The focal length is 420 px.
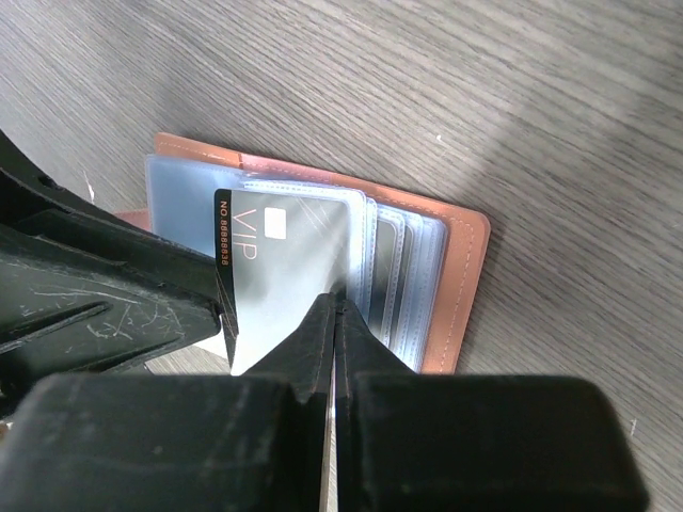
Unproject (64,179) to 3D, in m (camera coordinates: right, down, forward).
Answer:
(-0.194, -0.053, 0.288)

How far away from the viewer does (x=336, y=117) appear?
143 millimetres

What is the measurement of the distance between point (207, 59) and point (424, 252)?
12.0cm

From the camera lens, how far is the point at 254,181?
153 millimetres

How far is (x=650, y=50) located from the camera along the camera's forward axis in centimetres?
9.0

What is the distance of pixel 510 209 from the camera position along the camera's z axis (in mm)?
118

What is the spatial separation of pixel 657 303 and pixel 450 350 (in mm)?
59

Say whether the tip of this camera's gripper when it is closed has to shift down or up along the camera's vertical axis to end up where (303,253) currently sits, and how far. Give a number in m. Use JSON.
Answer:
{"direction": "up", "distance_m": 0.019}

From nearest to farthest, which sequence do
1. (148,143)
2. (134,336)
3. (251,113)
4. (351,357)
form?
(351,357) < (134,336) < (251,113) < (148,143)

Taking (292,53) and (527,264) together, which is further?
(292,53)

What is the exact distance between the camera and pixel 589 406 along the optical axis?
3.3cm

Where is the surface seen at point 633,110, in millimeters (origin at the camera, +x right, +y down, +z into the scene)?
(66, -33, 95)

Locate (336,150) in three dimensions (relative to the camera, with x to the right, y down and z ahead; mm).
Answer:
(-2, -37, 147)

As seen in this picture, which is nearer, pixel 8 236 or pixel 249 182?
pixel 8 236

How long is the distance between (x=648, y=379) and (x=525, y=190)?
60mm

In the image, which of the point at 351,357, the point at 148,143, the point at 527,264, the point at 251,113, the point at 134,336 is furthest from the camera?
the point at 148,143

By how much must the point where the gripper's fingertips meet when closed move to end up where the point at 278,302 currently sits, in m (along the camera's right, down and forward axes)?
(-0.023, 0.001, 0.015)

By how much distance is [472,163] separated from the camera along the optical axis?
12.0 cm

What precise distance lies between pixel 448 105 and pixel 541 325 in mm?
70

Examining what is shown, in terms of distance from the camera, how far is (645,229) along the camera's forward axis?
101mm

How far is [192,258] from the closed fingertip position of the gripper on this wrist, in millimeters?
61

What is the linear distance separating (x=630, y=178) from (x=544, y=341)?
0.051m

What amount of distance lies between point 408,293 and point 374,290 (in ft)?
0.040

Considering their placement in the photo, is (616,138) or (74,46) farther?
(74,46)

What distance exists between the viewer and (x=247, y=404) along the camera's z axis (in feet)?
0.108

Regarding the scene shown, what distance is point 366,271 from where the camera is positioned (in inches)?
5.57

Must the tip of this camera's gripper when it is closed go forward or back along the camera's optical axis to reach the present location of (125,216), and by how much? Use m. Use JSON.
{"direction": "forward", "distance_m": 0.061}
